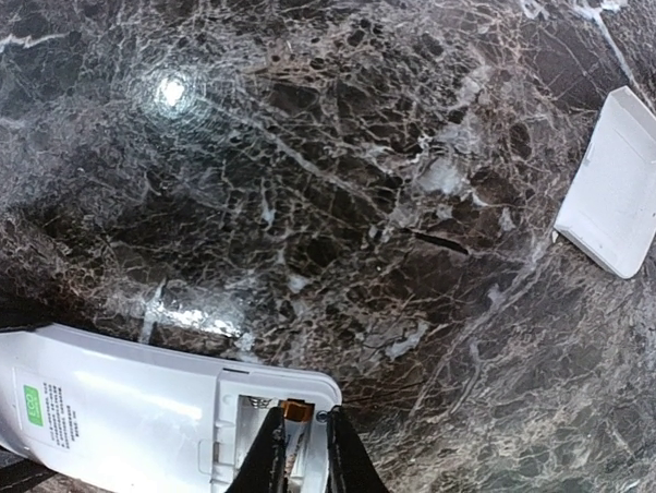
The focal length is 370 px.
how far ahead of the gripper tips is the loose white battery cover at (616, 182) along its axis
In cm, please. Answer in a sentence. That'd be 2.7 cm.
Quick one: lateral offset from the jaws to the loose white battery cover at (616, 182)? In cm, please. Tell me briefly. Around 10.0 cm right.
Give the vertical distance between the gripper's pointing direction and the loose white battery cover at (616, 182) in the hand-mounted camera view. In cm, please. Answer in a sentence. Go 6.2 cm up.
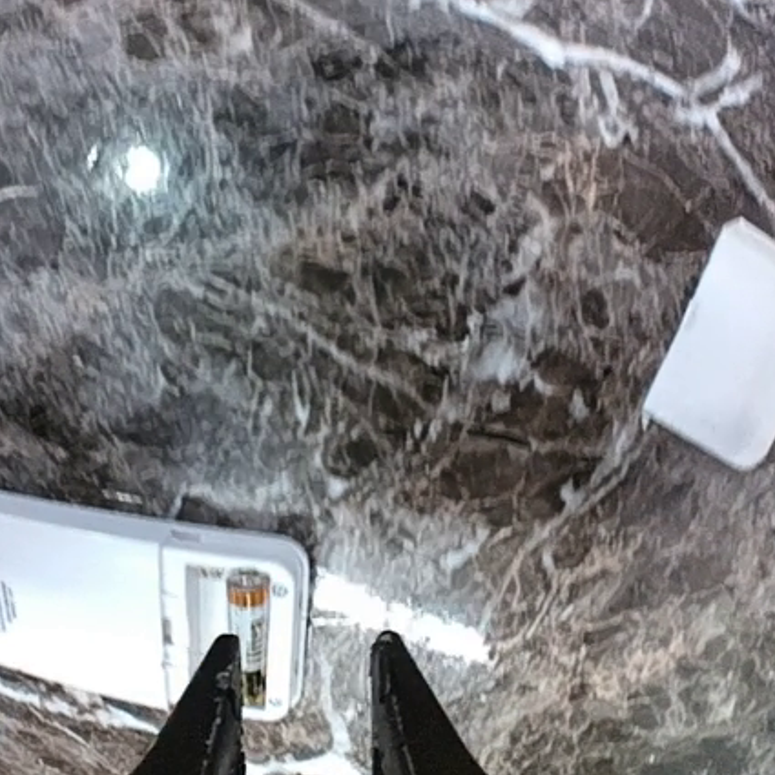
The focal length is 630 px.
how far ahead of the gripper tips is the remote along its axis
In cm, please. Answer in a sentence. That'd be 4.6 cm.
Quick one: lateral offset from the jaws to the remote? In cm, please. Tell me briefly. Around 6.5 cm left.
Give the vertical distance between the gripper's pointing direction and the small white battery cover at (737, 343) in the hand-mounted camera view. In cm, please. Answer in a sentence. Go 3.0 cm up.
